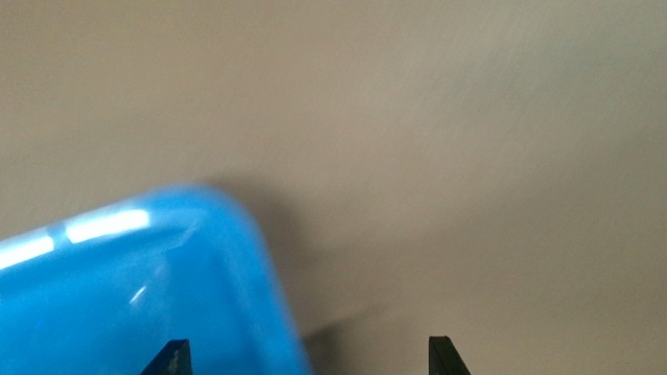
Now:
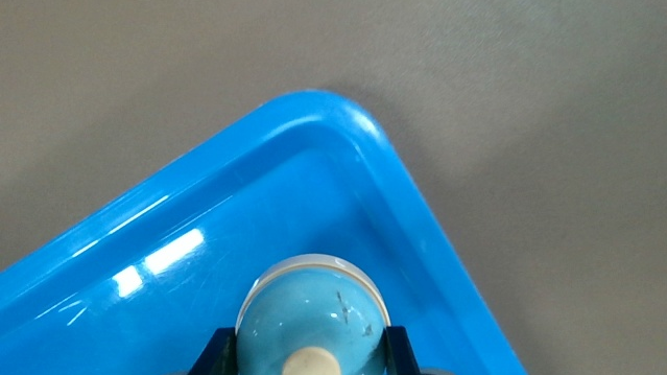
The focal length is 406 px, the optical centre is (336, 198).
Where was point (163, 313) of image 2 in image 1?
[19, 358]
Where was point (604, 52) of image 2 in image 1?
[495, 202]
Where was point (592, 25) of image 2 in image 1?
[488, 175]
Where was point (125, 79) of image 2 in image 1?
[32, 121]
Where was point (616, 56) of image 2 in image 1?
[504, 208]
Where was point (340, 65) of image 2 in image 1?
[248, 157]
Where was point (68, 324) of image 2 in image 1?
out of view
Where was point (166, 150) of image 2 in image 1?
[59, 199]
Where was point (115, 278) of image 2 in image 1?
out of view
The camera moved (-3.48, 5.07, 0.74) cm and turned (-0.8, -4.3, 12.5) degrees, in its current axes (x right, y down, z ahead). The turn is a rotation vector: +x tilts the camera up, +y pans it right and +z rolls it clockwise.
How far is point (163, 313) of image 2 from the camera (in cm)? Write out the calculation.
In image 1: (19, 358)
Lens distortion: small
With the camera's turn undone = (19, 358) rotated by (0.8, 4.3, -12.5) degrees = (105, 402)
Disparity in y = 402 − 313 = 89 px
Pixels from centre = 402 − 198 = 204 px
Depth = (focal length × move down − pixels from centre × move ahead) / disparity = (406 × 5.07 − 204 × 0.74) / 89 = (2058.42 − 150.96) / 89 = 1907.46 / 89 = 21.4 cm
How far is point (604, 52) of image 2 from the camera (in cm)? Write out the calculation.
In image 1: (495, 202)
Lens distortion: small
With the camera's turn undone = (495, 202) rotated by (0.8, 4.3, -12.5) degrees = (527, 157)
Disparity in y = 157 − 52 = 105 px
Pixels from centre = 157 − 198 = -41 px
Depth = (focal length × move down − pixels from centre × move ahead) / disparity = (406 × 5.07 − (-41) × 0.74) / 105 = (2058.42 − (-30.34)) / 105 = 2088.76 / 105 = 19.9 cm
